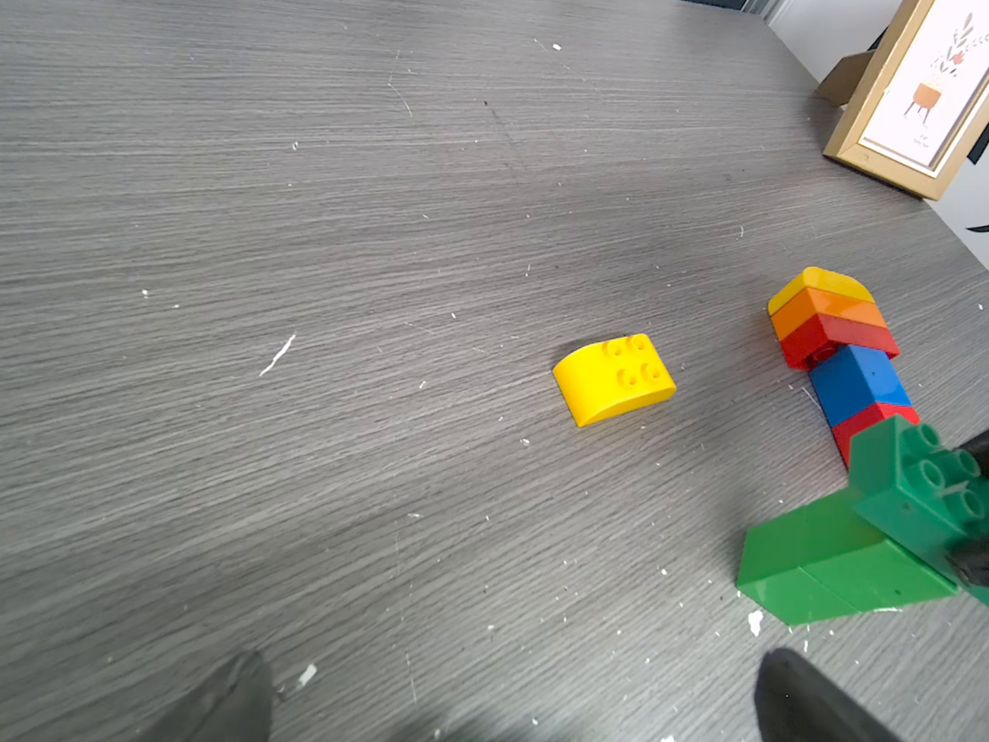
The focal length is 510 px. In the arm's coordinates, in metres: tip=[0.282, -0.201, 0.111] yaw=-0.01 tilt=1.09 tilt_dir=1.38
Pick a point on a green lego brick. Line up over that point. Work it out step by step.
Green lego brick: pixel (929, 498)
Going straight down, the gripper lands at: (408, 717)
Offset right in the image ≈ 0.139 m
Offset up in the image ≈ 0.052 m
Image right, in the arm's axes = (cos(yaw), sin(yaw)) = (cos(-0.01), sin(-0.01)) = (1.000, -0.010)
Image up, in the arm's axes = (-sin(yaw), cos(yaw)) = (0.010, 1.000)
Move = offset right × image right + offset up × image up = 0.139 × (1.000, -0.010) + 0.052 × (0.010, 1.000) = (0.140, 0.051) m
Goal = tip + move = (0.282, -0.201) + (0.140, 0.051) = (0.422, -0.150) m
Distance to move = √(0.140² + 0.051²) = 0.149 m
Lined up before the move (within 0.02 m)? 0.149 ≥ 0.02, so no
